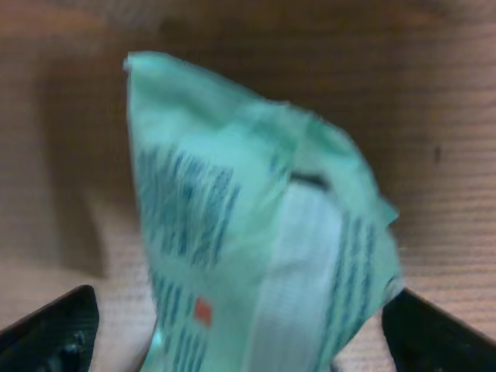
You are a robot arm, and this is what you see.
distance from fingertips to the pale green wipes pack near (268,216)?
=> 4.4 centimeters
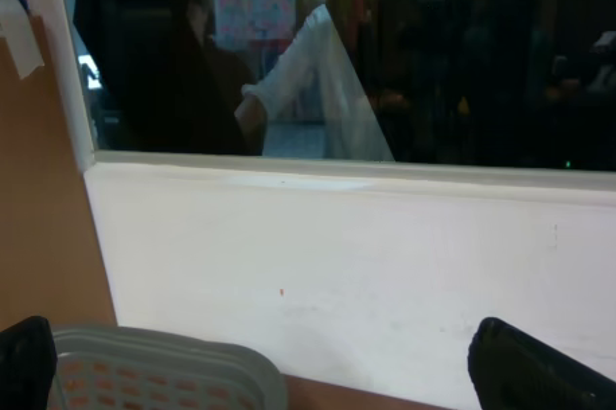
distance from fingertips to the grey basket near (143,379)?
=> 41.6 centimeters
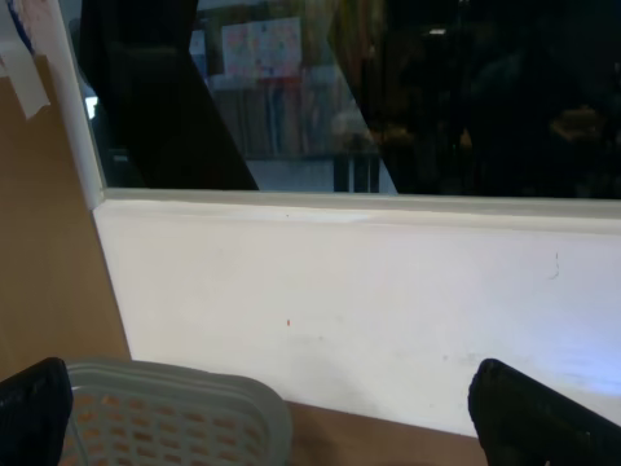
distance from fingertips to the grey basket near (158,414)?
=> 40.4 centimeters
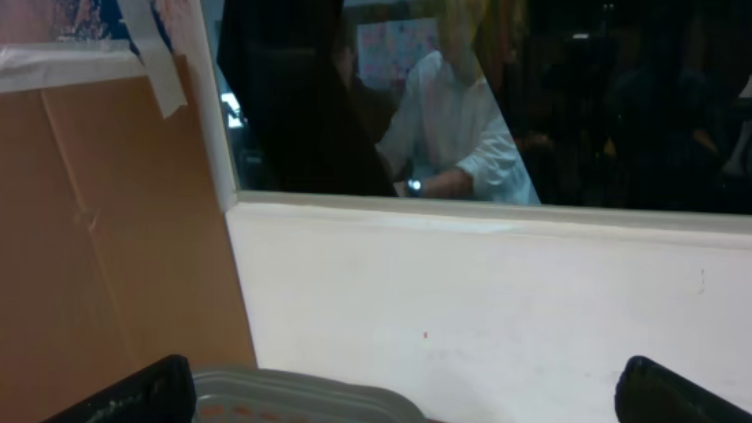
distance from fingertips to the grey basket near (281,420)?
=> 42.1 centimeters
